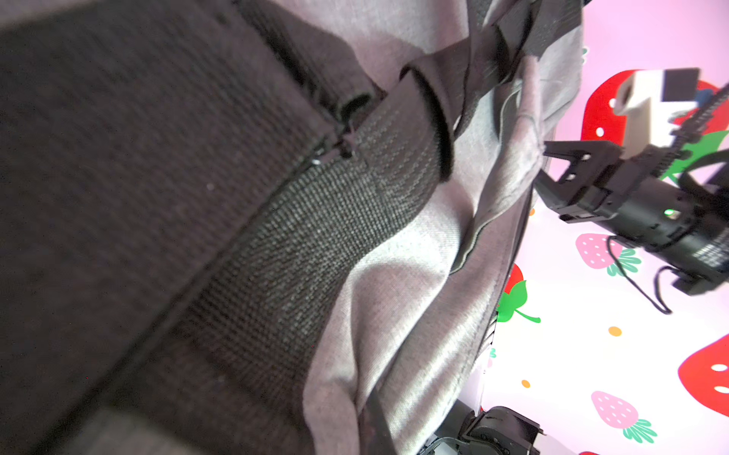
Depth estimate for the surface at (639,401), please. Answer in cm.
Around 48.1 cm.
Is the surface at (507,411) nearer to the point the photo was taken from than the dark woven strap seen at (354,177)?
No
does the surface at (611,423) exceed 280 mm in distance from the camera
Yes
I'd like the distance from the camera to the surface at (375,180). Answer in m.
About 0.066 m.
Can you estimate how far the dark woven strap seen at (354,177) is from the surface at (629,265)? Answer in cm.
Roughly 64.5 cm.
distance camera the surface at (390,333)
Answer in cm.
I'd say 9.2 cm.
